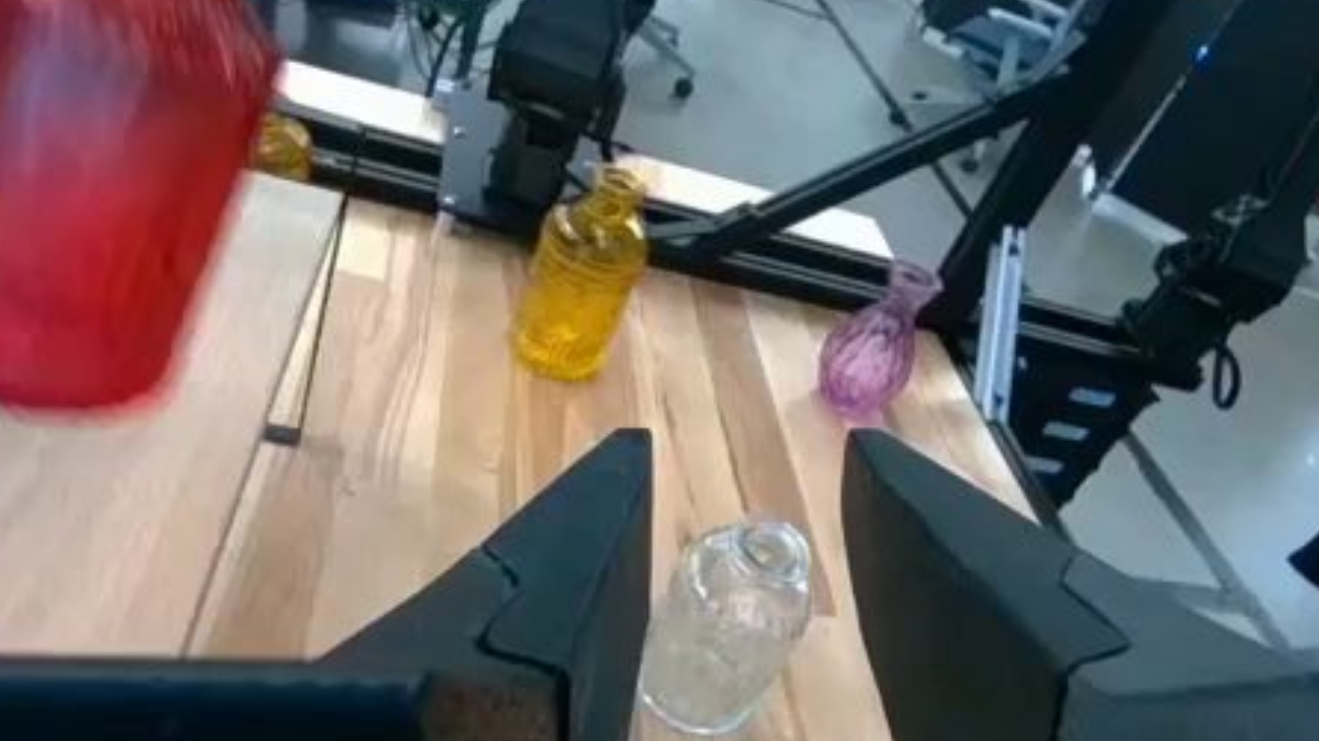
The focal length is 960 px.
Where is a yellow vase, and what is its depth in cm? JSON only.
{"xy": [591, 249], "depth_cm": 55.5}
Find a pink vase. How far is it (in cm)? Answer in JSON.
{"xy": [866, 358], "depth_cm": 65.3}
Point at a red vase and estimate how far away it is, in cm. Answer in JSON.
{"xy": [119, 60], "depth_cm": 17.9}
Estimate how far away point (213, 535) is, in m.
0.253
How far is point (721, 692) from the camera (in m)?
0.421
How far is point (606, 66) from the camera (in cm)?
63.9
